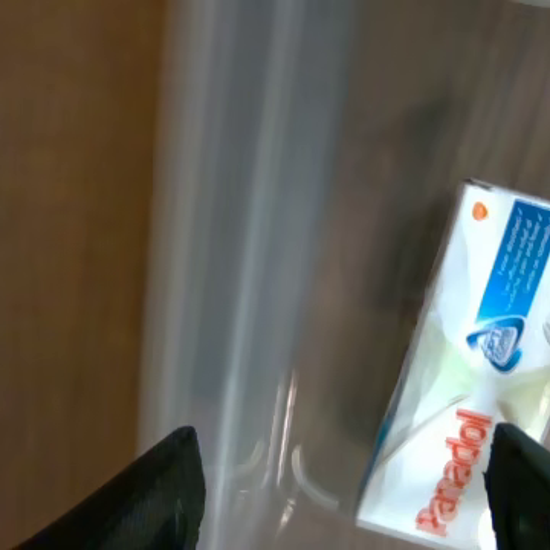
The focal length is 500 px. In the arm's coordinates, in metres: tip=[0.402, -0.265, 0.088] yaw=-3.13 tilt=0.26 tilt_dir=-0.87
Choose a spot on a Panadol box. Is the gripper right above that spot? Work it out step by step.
Panadol box: at (529, 260)
Spot straight below the gripper: (388, 306)
Offset right in the picture: about 0.042 m
Offset up in the picture: about 0.026 m
Picture right, in the arm's axes = (cos(yaw), sin(yaw)) = (cos(-3.13), sin(-3.13)) = (-1.000, -0.012)
Picture up, in the arm's axes = (-sin(yaw), cos(yaw)) = (0.012, -1.000)
Move = offset right * picture right + offset up * picture up = 0.042 * (-1.000, -0.012) + 0.026 * (0.012, -1.000) = (-0.042, -0.027) m
New position = tip + move = (0.402, -0.265) + (-0.042, -0.027) = (0.360, -0.292) m
Distance to move = sqrt((-0.042)^2 + (-0.027)^2) = 0.050 m
Lined up (within 0.02 m)? 0.050 >= 0.02, so no
